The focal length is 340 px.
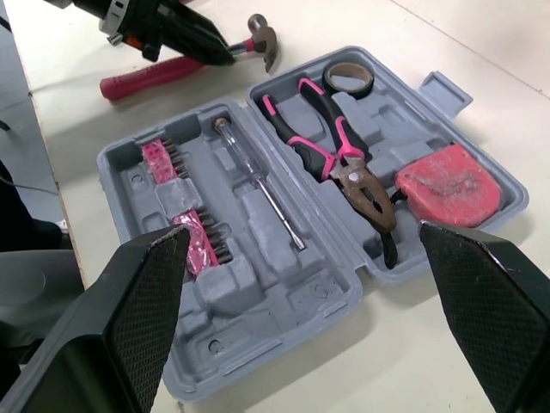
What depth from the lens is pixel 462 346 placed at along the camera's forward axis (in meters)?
0.08

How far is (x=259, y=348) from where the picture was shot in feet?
0.61

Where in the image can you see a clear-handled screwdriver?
[258,175]

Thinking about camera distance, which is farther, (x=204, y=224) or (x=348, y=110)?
(x=348, y=110)

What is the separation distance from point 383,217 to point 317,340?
0.09 m

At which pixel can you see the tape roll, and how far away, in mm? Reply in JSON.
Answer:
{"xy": [348, 78], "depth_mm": 298}

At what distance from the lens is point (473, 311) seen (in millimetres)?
77

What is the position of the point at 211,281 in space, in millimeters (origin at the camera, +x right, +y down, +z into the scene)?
(-39, 45, 206)

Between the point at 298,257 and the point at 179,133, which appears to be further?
the point at 179,133

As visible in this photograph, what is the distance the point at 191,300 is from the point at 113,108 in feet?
0.71

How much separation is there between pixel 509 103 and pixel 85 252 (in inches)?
14.14

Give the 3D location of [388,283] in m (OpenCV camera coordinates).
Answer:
(0.068, 0.044, 0.199)

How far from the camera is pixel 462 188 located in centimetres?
22.2

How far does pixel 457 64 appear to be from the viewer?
1.018 feet

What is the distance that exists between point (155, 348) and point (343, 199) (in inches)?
7.03

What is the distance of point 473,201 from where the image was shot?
0.709 feet

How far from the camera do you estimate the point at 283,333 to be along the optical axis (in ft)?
0.65

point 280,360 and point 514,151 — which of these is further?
point 514,151

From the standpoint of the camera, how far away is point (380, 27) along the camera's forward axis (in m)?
0.35
